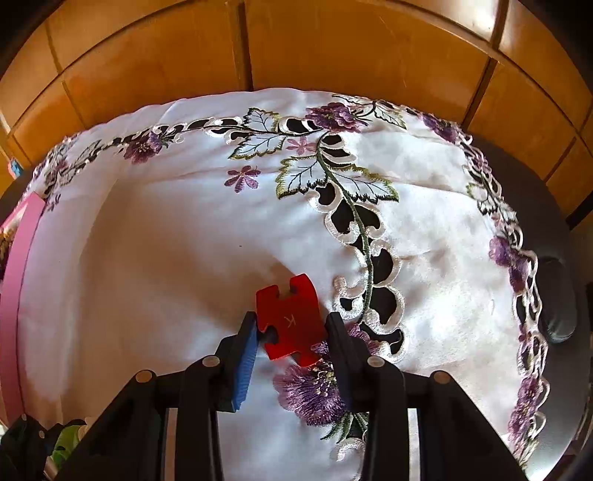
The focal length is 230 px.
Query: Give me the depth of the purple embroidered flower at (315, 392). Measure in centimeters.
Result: 10.1 centimeters
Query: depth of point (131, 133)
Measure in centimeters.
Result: 20.2 centimeters
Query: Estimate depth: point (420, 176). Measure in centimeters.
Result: 16.6 centimeters
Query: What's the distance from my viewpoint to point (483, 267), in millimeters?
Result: 130 millimeters
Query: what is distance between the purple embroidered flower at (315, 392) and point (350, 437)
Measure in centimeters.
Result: 3.4 centimeters
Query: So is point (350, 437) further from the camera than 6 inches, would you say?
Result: no
